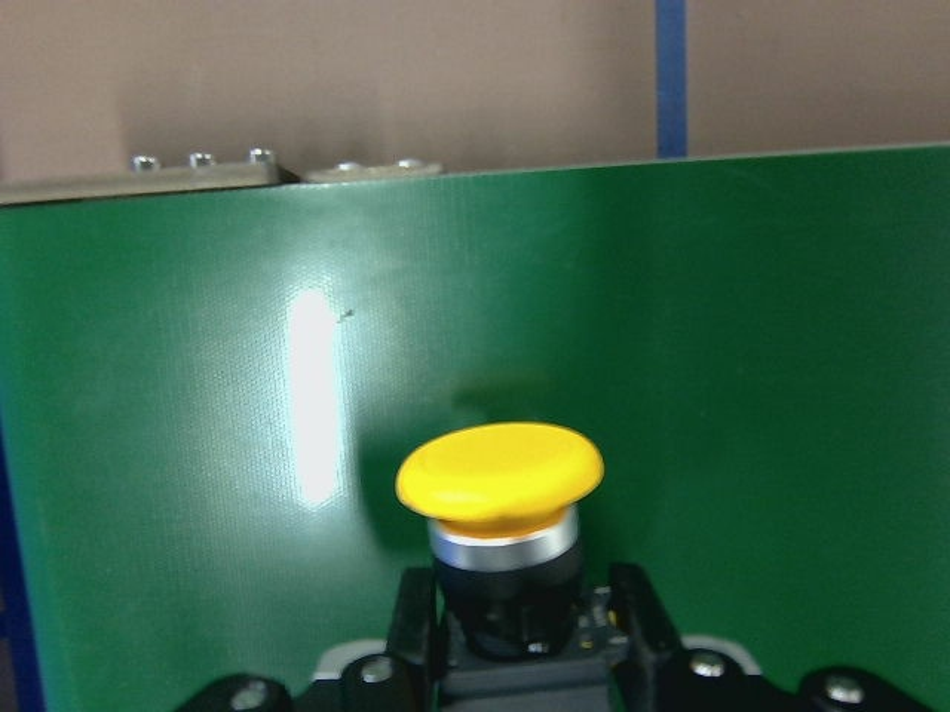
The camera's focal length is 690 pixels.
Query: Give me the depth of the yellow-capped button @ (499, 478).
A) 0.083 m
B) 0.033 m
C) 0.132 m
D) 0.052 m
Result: C
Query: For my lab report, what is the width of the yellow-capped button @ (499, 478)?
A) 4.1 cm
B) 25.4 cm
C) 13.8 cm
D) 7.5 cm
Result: A
